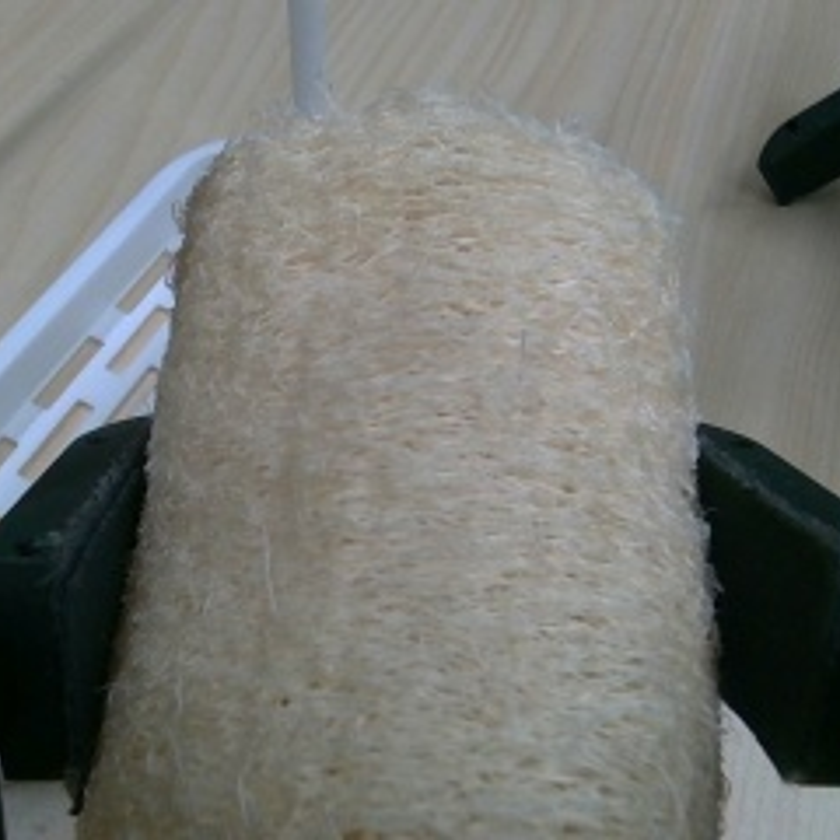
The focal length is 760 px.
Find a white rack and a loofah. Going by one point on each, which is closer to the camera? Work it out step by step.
White rack: pixel (19, 393), depth ~ 17.3 cm
Loofah: pixel (421, 491), depth ~ 5.5 cm
Depths: 5.5 < 17.3
Closer to the camera: loofah
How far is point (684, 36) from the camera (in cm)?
25.8
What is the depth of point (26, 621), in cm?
6.4
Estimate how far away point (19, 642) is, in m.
0.064
